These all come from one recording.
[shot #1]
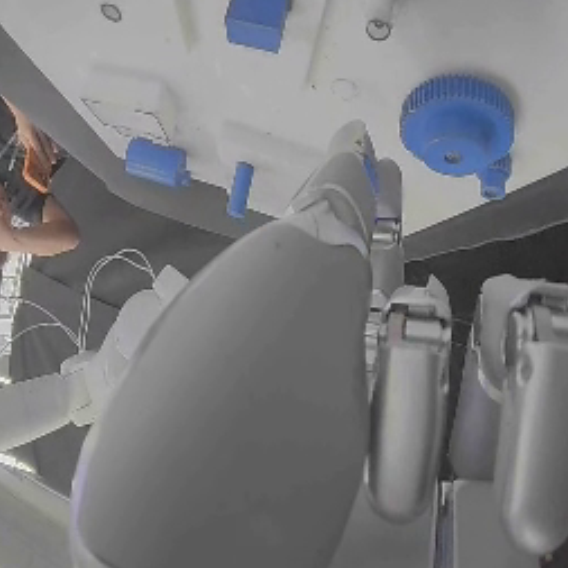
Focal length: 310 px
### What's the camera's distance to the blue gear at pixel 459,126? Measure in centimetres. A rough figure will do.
Approx. 12 cm.

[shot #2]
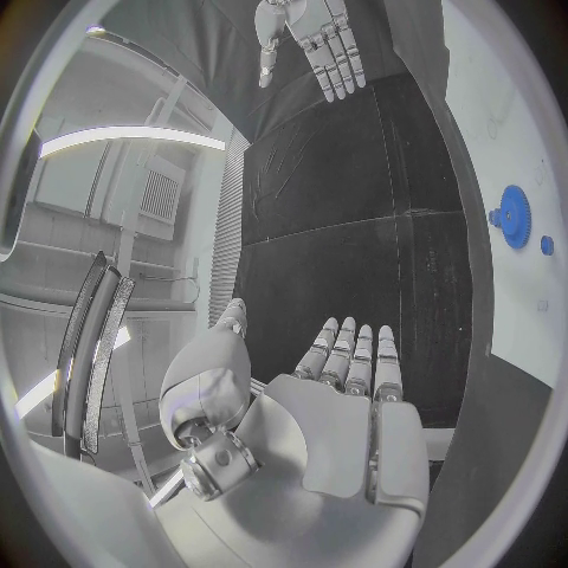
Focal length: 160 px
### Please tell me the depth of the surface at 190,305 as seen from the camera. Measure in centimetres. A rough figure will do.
Approx. 153 cm.

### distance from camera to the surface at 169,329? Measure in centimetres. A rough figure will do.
Approx. 178 cm.

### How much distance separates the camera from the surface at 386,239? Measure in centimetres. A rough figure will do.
Approx. 62 cm.

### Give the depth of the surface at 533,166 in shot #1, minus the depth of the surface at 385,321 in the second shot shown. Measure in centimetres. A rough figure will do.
-47 cm.

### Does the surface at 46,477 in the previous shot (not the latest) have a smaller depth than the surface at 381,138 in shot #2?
No.

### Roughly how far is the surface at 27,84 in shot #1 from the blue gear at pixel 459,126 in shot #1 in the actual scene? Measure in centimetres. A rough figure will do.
Approx. 39 cm.

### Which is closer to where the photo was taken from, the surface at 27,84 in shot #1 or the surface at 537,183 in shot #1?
The surface at 537,183 in shot #1.

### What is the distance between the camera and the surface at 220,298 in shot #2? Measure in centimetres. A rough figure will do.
Approx. 128 cm.

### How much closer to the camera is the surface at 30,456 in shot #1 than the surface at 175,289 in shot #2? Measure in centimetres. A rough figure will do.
66 cm.

